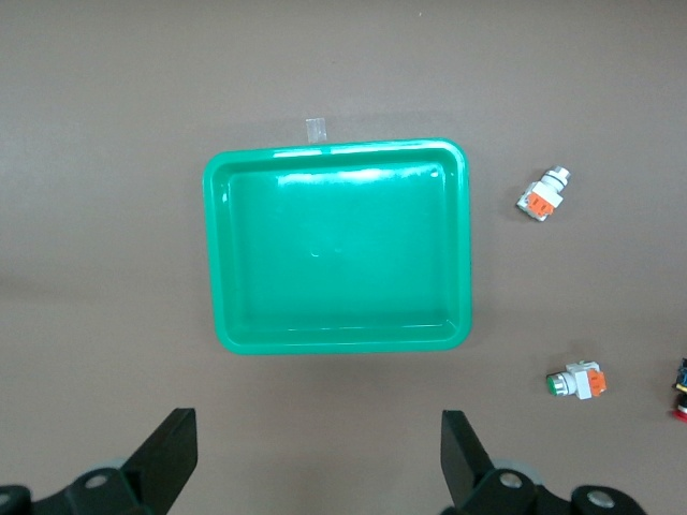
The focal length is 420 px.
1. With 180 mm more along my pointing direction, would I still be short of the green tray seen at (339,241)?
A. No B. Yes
B. Yes
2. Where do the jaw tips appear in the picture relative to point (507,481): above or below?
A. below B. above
B. above
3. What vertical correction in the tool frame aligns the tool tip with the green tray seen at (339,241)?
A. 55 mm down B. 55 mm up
B. 55 mm up
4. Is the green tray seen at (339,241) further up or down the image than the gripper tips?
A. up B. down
A. up
